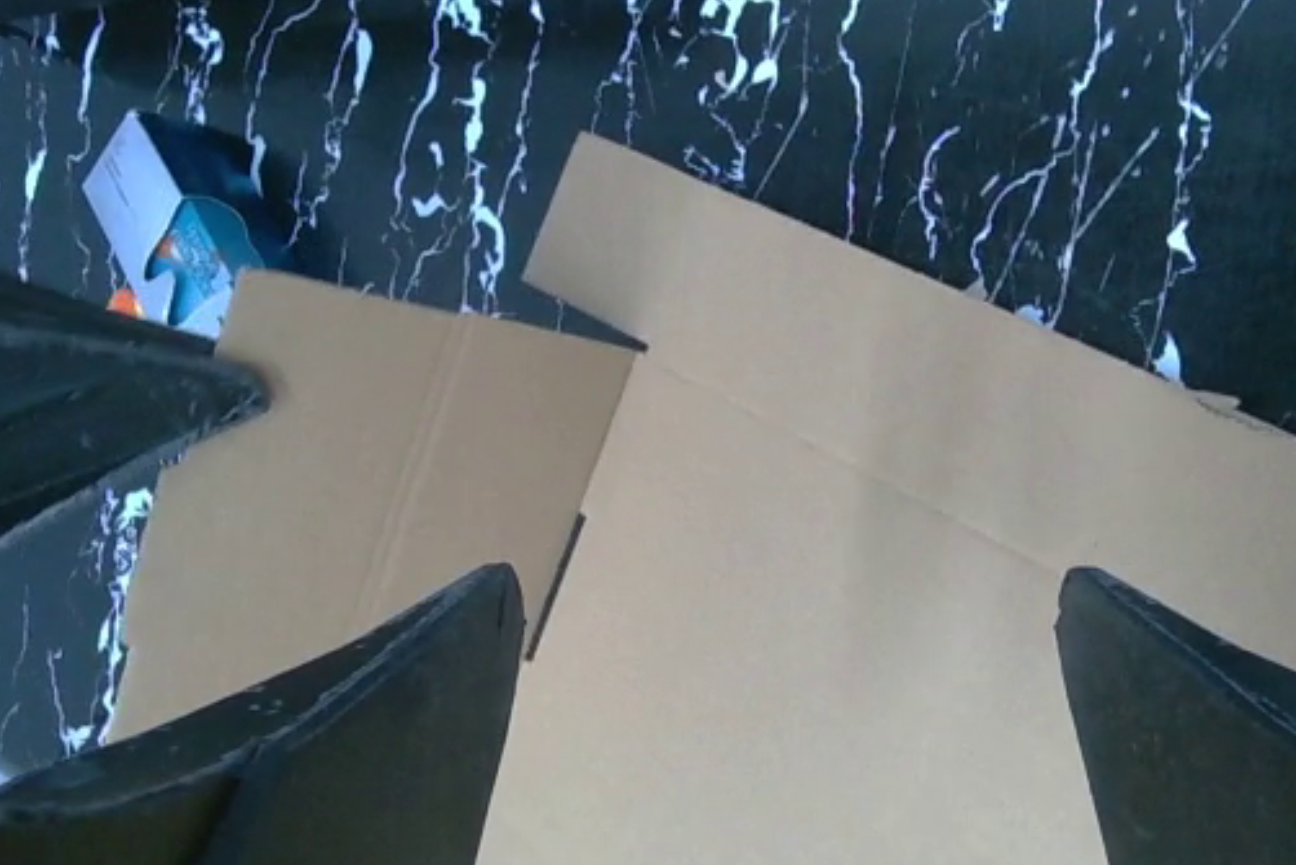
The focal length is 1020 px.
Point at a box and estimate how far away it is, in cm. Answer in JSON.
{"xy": [171, 192], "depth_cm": 40.9}
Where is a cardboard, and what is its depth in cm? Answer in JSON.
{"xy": [791, 832], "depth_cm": 31.4}
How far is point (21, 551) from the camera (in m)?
0.52
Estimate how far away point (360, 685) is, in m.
0.10
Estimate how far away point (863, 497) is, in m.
0.30
